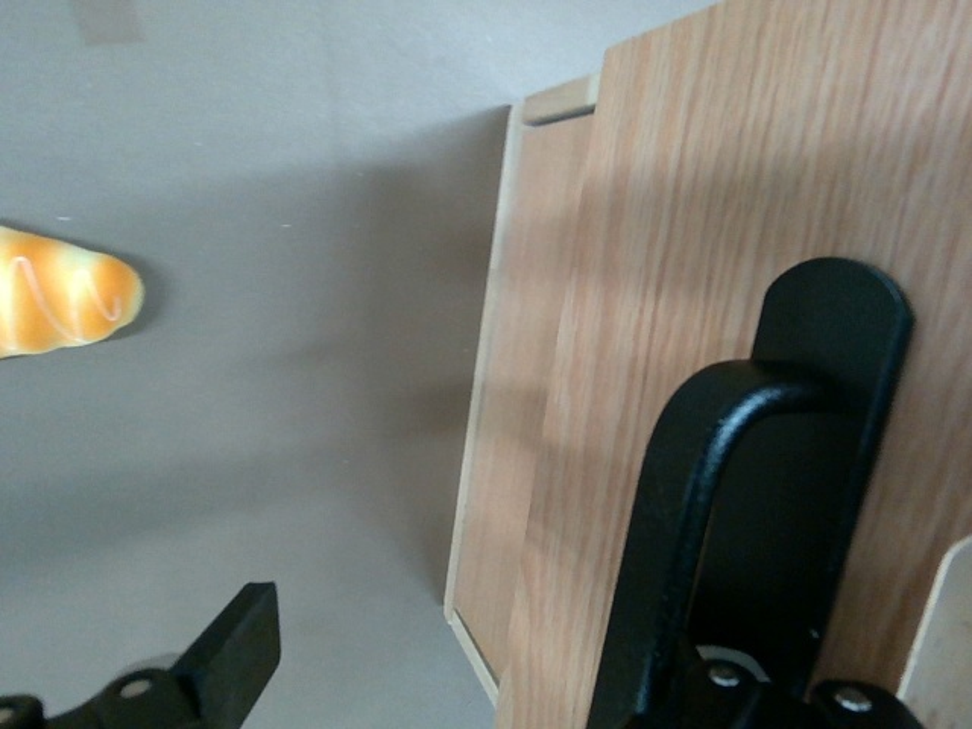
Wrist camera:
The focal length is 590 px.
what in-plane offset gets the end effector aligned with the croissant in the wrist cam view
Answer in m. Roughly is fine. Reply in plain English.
The offset is 0.17 m left and 0.07 m up.
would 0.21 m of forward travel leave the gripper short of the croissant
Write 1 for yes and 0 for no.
0
